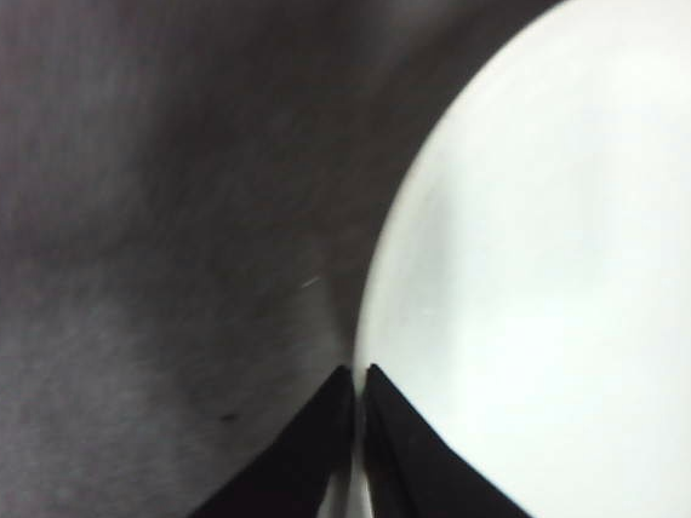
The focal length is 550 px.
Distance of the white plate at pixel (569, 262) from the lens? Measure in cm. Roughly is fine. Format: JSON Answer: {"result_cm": 15}
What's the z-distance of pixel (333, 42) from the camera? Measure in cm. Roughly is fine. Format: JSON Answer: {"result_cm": 17}
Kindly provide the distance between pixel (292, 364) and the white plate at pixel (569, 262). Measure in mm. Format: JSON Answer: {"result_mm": 88}
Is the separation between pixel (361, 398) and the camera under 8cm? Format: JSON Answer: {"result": false}
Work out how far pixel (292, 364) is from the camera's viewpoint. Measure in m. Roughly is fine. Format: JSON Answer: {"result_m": 0.17}
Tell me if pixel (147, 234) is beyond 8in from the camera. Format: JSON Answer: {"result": false}
